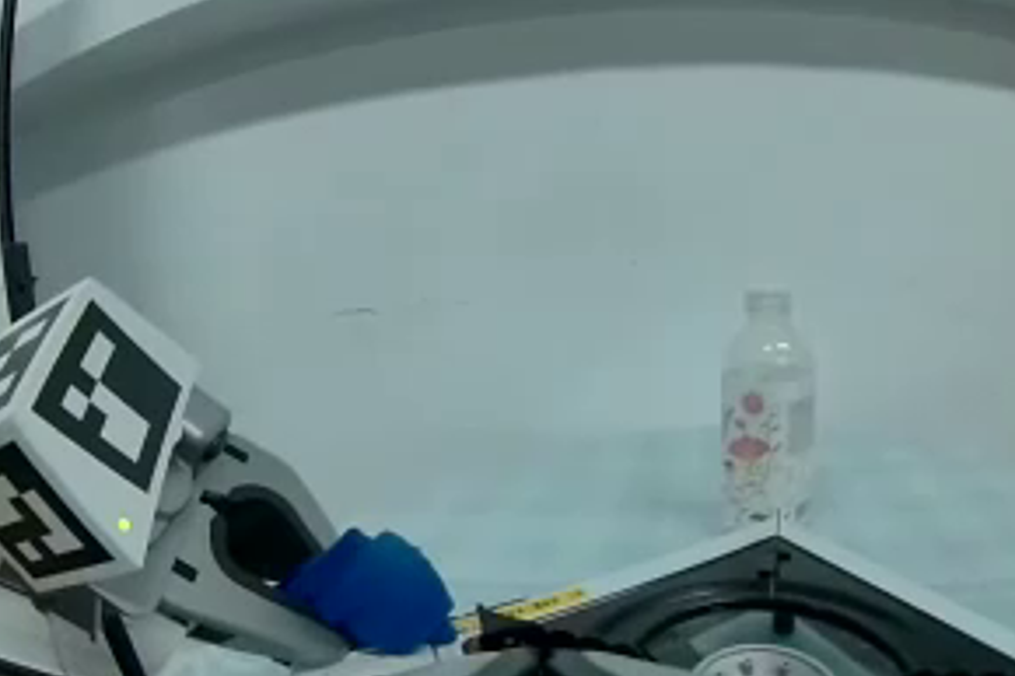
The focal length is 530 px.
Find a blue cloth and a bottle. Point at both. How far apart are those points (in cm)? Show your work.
Blue cloth: pixel (369, 590), depth ≈ 22.7 cm
Bottle: pixel (768, 366), depth ≈ 42.0 cm
Gap across the image ≈ 28.5 cm
Depth gap = 42.0 − 22.7 = 19.3 cm
Distance = √(gap across the image² + depth gap²) = √(28.5² + 19.3²) = 34.4 cm
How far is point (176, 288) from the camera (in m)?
0.827
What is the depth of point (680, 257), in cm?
78.9
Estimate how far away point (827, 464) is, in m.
0.640
